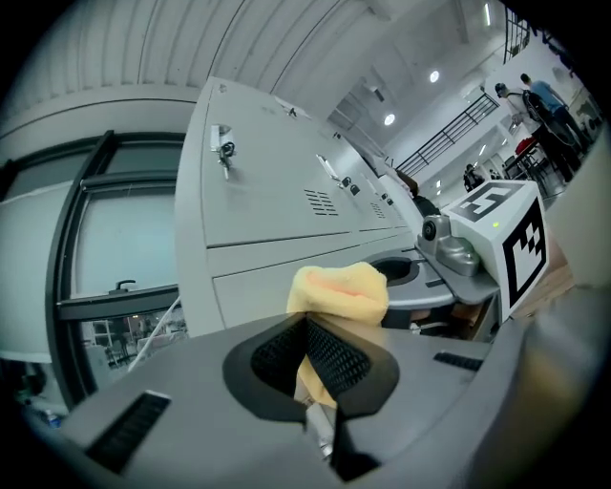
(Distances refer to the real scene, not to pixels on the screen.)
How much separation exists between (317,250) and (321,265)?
0.024 meters

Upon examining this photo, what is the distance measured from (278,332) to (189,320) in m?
0.084

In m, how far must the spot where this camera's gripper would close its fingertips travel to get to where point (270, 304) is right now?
0.054

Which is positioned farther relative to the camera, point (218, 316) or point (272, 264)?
point (272, 264)

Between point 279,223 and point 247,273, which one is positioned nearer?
point 247,273

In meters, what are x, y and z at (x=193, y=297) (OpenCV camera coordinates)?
(-0.097, 0.049, 0.103)

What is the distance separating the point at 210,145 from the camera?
0.189 meters

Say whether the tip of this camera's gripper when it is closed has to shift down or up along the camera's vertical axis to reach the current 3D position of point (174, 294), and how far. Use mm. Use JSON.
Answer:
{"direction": "down", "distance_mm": 232}

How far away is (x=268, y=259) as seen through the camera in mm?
163

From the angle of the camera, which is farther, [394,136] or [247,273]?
[394,136]

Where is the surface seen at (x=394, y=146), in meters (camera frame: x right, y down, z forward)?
(3.785, -4.001, 4.802)

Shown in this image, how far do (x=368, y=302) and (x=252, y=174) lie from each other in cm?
23.2

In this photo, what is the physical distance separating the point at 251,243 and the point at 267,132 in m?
0.329

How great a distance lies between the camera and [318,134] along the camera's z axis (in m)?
0.571

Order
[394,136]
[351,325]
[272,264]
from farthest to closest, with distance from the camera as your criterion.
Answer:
[394,136] → [272,264] → [351,325]

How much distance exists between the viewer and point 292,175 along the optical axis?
0.274 metres

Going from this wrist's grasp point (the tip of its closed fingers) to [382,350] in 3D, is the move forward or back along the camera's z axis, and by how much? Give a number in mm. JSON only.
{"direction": "back", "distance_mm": 56}

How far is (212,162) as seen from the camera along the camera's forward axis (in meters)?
0.178

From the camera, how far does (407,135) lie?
4.220 meters

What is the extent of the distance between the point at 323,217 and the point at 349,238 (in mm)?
70

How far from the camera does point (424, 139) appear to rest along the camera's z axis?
383.2 cm

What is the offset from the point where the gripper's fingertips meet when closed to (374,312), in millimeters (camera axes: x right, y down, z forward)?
(42, -3, -19)

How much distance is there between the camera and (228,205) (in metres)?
0.164

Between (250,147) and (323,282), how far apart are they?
0.284 metres

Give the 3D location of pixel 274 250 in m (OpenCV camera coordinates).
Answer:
(-0.036, 0.011, 0.172)

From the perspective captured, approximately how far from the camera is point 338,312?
3.75 inches

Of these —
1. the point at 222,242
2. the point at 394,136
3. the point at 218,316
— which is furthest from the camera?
the point at 394,136
